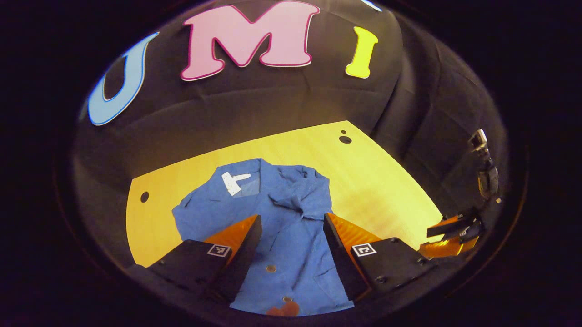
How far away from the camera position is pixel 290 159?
0.482 metres

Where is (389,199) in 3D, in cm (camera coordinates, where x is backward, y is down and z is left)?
(-35.4, 11.0, -29.6)

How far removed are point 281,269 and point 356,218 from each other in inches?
9.02

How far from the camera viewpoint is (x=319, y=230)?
0.307 metres

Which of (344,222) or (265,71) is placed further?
(265,71)

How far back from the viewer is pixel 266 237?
0.297 metres

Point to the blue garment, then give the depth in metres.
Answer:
[277,222], 0.325 metres

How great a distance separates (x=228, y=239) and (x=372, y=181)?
1.435 ft

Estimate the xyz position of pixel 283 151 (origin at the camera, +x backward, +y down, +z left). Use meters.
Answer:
(-0.499, -0.063, 0.025)

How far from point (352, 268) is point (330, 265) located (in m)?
0.256

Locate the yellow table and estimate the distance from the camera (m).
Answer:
(381,181), 0.405 m

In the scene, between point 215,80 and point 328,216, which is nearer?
point 328,216

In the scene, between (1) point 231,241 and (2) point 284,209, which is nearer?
(1) point 231,241

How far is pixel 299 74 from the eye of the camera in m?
0.348

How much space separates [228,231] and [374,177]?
1.487 ft

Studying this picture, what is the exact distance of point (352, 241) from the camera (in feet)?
0.289

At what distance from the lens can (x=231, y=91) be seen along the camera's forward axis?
0.314 metres

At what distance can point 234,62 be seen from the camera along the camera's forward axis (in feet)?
0.795

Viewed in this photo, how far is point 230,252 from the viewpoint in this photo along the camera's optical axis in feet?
0.241
